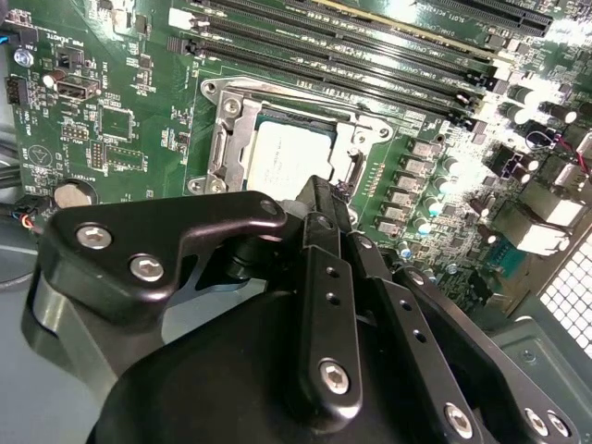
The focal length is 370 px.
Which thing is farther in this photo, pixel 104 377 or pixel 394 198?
pixel 394 198

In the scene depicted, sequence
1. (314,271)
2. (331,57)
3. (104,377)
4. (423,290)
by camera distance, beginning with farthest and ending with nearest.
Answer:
(331,57) → (423,290) → (314,271) → (104,377)

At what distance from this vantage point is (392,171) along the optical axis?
0.211 metres

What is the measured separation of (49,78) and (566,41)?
0.249 m

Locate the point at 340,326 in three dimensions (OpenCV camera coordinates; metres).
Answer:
(0.010, 0.022, 0.076)

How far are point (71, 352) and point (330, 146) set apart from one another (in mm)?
153

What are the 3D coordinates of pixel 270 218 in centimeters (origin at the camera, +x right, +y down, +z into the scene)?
(-0.7, 0.0, 10.6)

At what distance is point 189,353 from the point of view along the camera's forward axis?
65mm

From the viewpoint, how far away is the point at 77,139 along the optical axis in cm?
19.4

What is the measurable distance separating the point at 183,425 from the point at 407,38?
18.0 cm

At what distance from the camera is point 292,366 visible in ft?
0.217

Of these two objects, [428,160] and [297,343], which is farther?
[428,160]

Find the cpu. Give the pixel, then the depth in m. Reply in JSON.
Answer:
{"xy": [290, 162], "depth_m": 0.197}

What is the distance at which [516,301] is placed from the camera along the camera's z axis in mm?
230

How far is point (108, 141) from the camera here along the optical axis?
0.196m

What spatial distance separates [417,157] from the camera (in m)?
0.203

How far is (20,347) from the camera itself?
0.561ft

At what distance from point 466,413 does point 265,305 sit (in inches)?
1.76
